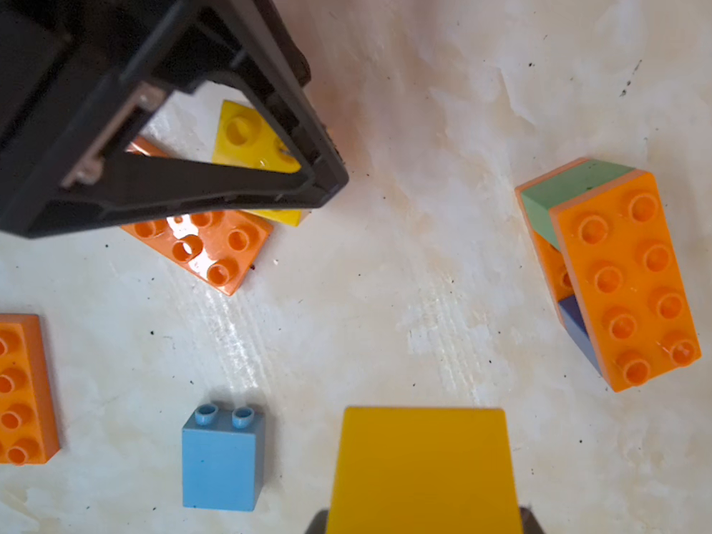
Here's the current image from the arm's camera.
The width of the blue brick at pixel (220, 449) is 0.036 m.
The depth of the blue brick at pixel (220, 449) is 0.212 m.
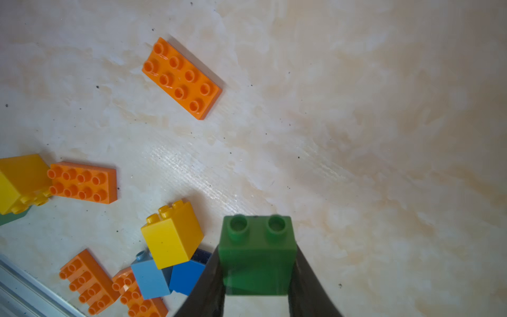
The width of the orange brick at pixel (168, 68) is 0.032 m.
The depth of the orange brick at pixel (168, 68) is 0.152 m.
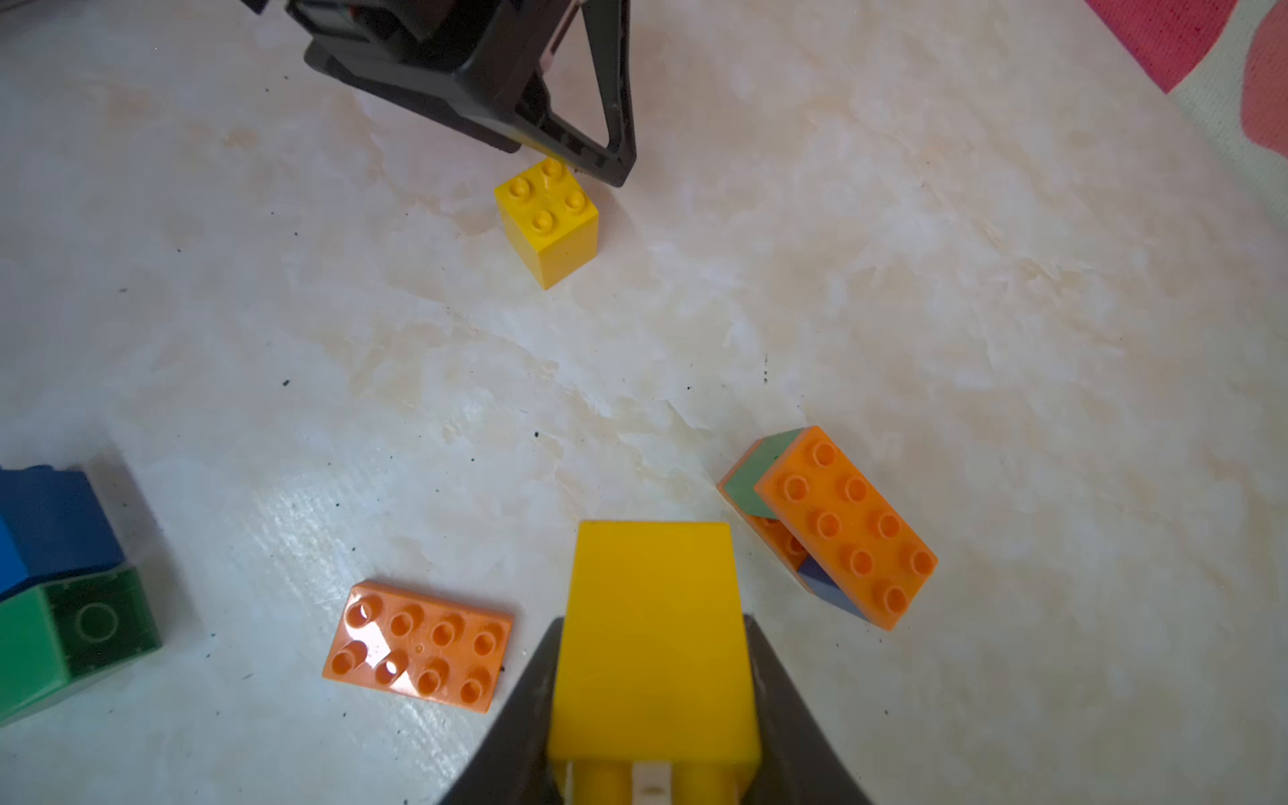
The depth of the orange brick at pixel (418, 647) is 0.176 m.
